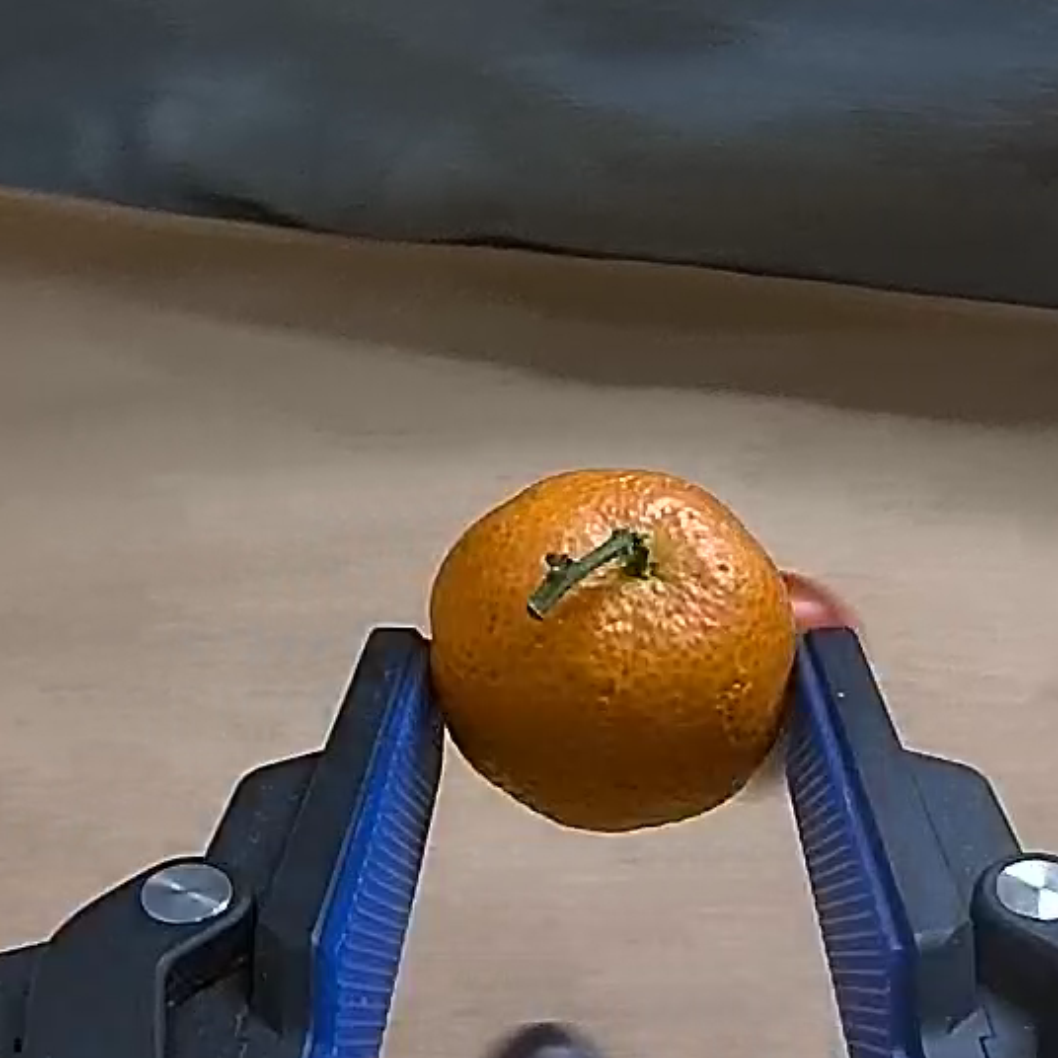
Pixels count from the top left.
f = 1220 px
Can you estimate how wide the smooth large orange located at (610, 628) actually is (cm)? Answer: 3.4 cm
Camera-to-smooth large orange located at (610, 628) range (cm)? Answer: 10.6 cm
